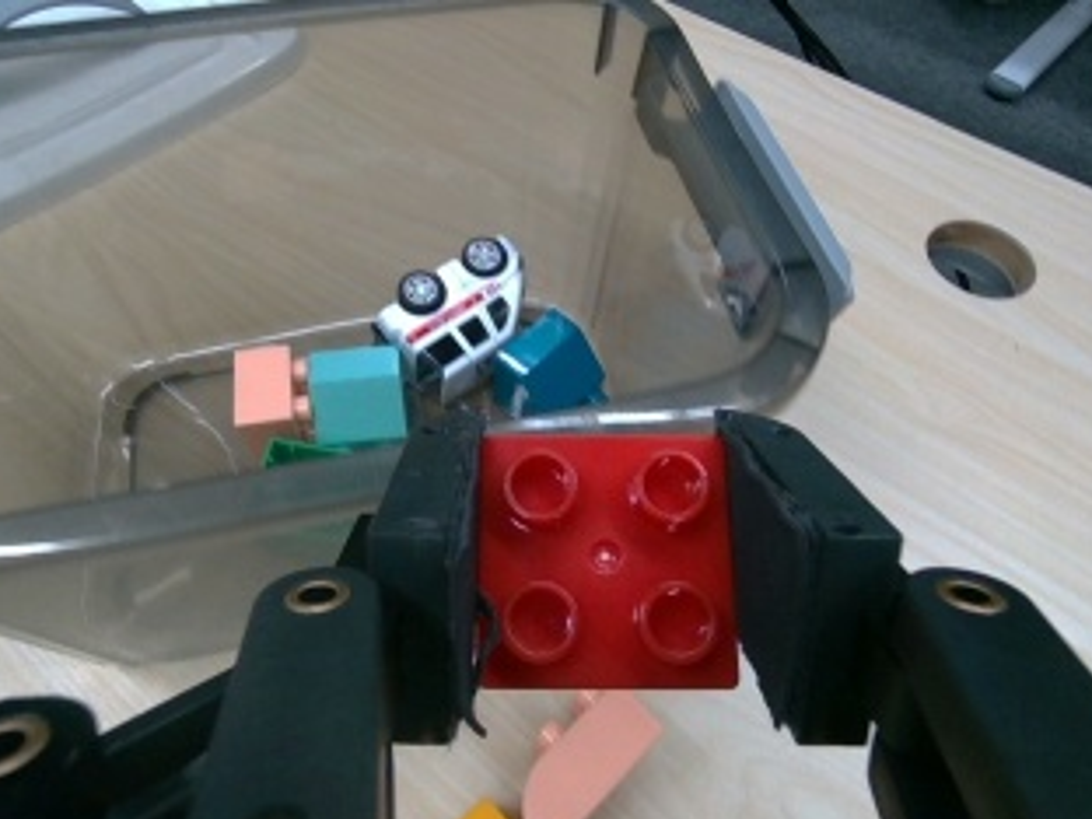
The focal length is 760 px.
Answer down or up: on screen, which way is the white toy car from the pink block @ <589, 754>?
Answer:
Up
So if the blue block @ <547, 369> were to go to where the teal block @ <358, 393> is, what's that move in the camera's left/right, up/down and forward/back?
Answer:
0.066 metres to the left / 0.009 metres down / 0.008 metres back
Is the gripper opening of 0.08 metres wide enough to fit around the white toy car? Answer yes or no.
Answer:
Yes
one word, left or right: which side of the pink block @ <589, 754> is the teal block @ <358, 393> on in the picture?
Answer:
Left
